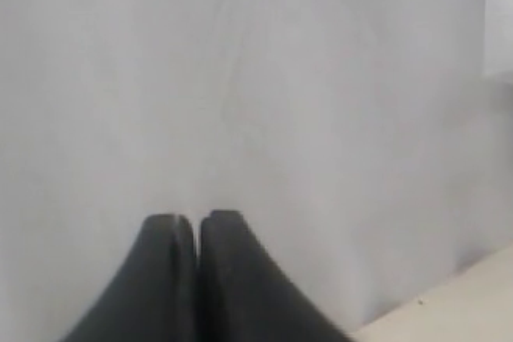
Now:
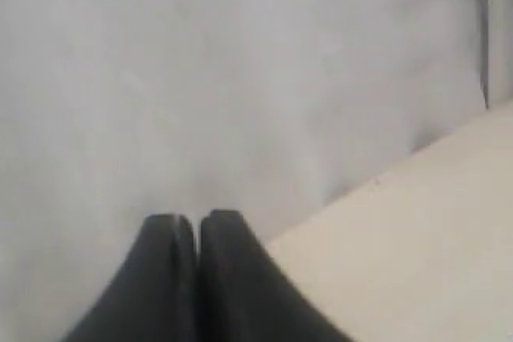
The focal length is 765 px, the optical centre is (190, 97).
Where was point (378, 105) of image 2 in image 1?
[421, 220]
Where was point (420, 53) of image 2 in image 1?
[465, 169]
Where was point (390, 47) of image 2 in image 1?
[434, 162]
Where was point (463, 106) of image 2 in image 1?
[510, 225]
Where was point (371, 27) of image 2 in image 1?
[415, 141]
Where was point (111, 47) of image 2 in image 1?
[156, 154]
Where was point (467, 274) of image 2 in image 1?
out of view
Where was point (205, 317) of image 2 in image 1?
on the gripper
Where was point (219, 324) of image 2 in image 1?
on the gripper
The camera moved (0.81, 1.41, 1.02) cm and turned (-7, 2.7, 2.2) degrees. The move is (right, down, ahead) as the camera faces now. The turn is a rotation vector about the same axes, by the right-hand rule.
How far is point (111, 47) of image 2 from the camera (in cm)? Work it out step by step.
Same point in image 1: (156, 154)
Lens distortion: small
Without the rotation = (156, 154) rotated by (7, -2.7, -2.2) degrees = (120, 62)
Disparity in y = 62 - 47 = 15 px
Pixels from centre = 62 - 97 = -35 px
Depth = (focal length * move down - pixels from centre * move ahead) / disparity = (765 * 1.41 - (-35) * 1.02) / 15 = (1078.65 - (-35.7)) / 15 = 1114.35 / 15 = 74.3 cm
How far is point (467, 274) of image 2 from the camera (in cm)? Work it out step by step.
Same point in image 1: out of view, so can't triangulate
Depth ~ 75.9 cm
